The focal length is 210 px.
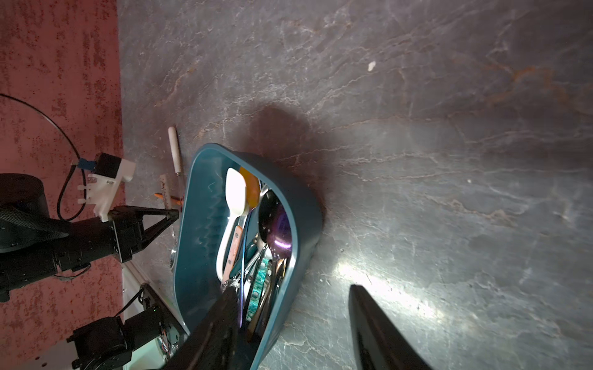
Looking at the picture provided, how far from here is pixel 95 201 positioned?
30.3cm

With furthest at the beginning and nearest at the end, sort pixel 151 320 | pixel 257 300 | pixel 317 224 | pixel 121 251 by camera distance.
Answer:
1. pixel 151 320
2. pixel 121 251
3. pixel 257 300
4. pixel 317 224

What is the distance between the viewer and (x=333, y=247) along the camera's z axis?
0.214 metres

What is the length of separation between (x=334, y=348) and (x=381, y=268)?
4.19 inches

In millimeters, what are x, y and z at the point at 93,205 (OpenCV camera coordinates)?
(-558, 64, 583)

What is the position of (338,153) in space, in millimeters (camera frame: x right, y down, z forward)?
(44, -25, 202)

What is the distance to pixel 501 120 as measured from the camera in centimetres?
13.4

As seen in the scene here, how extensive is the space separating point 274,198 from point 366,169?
0.090m

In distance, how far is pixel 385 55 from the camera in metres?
0.170

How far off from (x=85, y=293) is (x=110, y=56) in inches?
25.66

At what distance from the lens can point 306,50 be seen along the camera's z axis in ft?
0.700

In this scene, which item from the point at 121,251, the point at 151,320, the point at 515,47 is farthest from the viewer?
the point at 151,320

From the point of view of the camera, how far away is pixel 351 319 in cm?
8.5

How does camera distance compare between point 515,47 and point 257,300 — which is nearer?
point 515,47

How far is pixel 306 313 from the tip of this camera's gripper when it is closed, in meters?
0.174

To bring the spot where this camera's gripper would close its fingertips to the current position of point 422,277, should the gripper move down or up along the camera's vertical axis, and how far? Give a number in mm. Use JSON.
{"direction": "down", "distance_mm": 23}

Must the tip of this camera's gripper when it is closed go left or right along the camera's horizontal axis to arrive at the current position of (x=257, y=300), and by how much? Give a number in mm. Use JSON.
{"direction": "left", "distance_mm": 46}

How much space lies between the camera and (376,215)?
0.186 meters

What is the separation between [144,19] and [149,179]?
0.317 metres

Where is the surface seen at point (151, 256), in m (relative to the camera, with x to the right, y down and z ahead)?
(-0.352, 0.175, 0.520)

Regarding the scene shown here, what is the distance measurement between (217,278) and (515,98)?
379 millimetres

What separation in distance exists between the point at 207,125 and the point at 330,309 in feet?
0.963

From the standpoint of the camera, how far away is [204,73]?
321 mm

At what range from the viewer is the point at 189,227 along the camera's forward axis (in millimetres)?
272

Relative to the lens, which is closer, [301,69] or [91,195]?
[301,69]

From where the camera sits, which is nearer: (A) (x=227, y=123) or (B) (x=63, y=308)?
(A) (x=227, y=123)

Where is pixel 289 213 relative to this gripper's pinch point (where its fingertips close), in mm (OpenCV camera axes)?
(-3, -27, 64)
